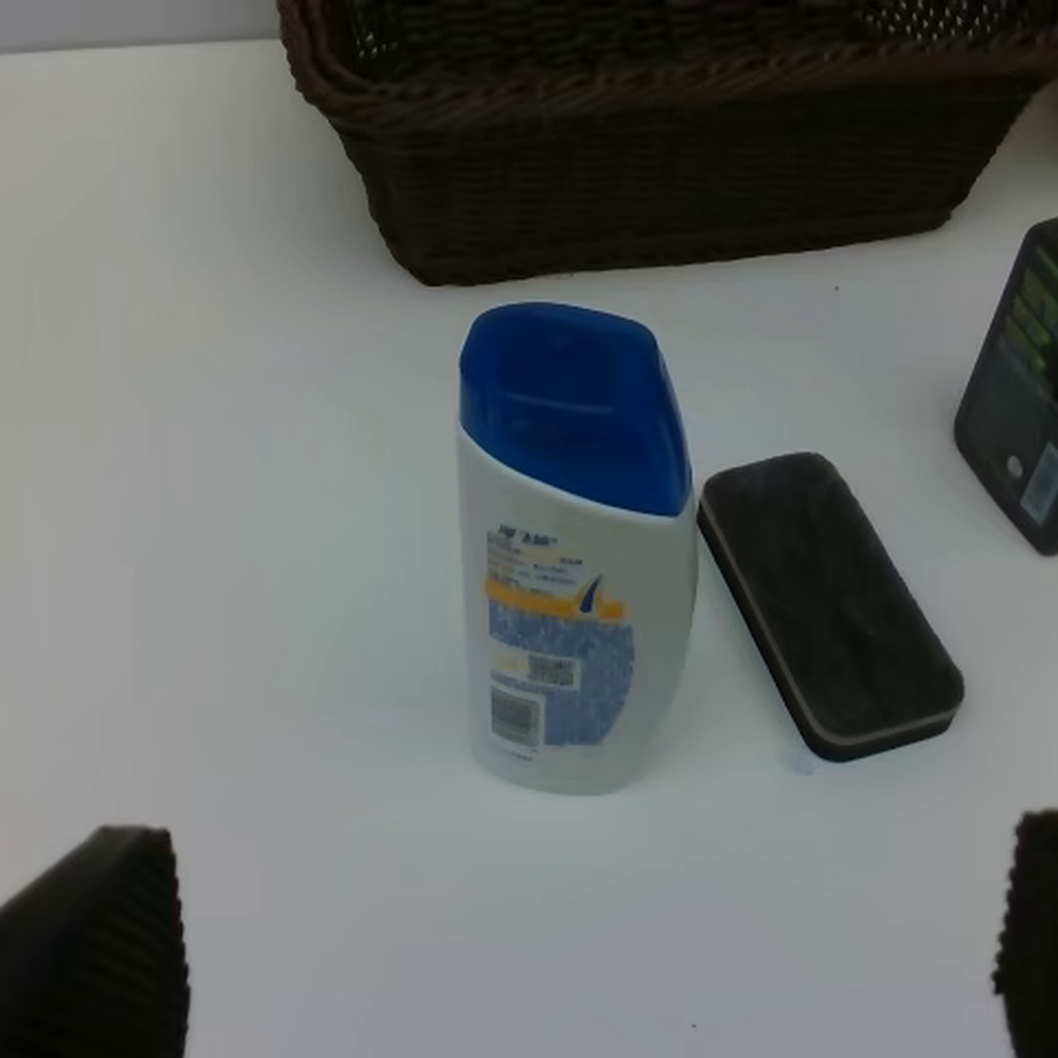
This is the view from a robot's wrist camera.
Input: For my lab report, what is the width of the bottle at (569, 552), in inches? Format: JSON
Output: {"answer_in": 2.2}
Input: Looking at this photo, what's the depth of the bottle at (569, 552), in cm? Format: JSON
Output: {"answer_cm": 30.4}
